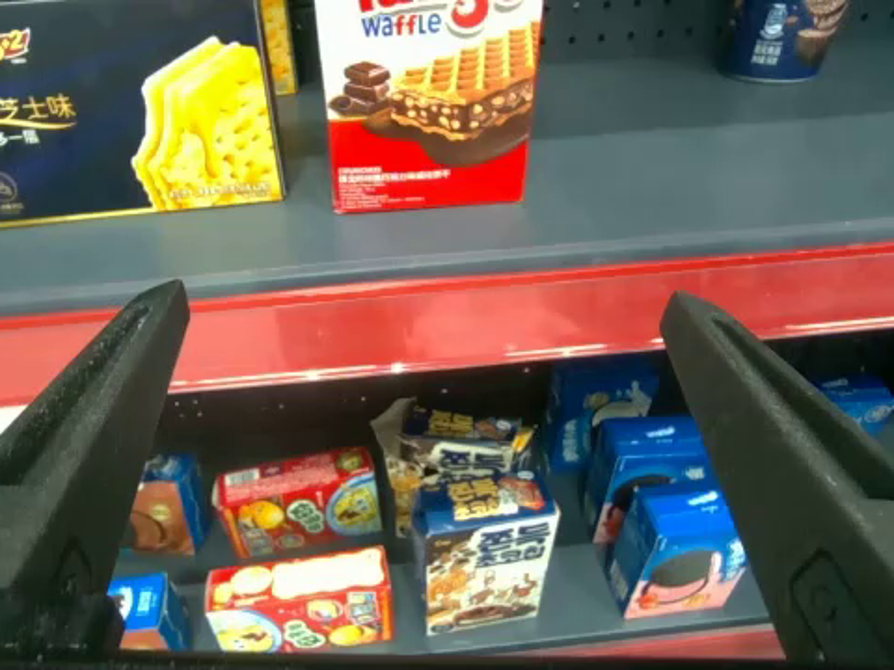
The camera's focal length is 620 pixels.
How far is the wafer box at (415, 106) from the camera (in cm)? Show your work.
True span ≈ 9.3 cm
Edges: (328, 106), (533, 106)
Span in the image = 533 - 328 = 205 px
Depth = focal length × true span / span in the image = 620 × 9.3 / 205 = 28.1 cm
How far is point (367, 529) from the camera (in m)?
0.627
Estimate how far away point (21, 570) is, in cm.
6.8
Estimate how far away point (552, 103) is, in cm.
42.9
